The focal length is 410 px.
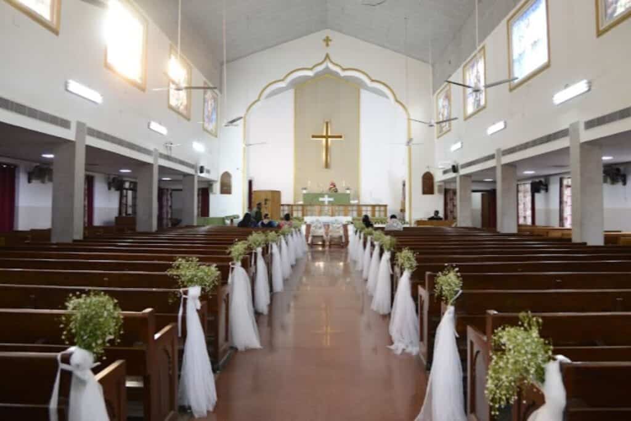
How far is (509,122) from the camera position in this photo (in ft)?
33.0

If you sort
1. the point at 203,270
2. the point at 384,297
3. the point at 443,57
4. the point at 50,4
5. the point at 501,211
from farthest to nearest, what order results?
the point at 443,57 → the point at 501,211 → the point at 50,4 → the point at 384,297 → the point at 203,270

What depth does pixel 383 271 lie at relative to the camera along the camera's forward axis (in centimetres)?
539

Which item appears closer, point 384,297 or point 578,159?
point 384,297

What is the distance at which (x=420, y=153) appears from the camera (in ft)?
55.4

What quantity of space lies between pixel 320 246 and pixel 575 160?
27.8 feet

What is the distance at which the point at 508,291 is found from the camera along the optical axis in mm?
2830

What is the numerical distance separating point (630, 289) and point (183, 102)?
12.5m

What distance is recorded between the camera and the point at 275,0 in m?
13.0

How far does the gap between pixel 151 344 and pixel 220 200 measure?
15331 millimetres

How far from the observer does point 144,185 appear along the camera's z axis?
35.5 feet

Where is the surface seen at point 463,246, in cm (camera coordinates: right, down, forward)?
(219, 54, 609)

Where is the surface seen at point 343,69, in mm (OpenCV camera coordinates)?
(1178, -5926, 17234)

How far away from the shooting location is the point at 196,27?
13422mm

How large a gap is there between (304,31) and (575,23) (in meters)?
11.4

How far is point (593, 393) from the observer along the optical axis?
4.93 ft

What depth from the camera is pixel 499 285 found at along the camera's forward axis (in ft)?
11.2

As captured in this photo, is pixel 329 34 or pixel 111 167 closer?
pixel 111 167

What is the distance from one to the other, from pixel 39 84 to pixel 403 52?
538 inches

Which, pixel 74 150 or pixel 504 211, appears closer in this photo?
pixel 74 150

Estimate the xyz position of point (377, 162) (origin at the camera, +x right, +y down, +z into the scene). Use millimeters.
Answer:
(3006, -2333, 19922)

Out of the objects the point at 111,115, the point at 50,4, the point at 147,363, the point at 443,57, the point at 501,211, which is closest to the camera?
the point at 147,363

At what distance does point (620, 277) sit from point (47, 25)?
836cm
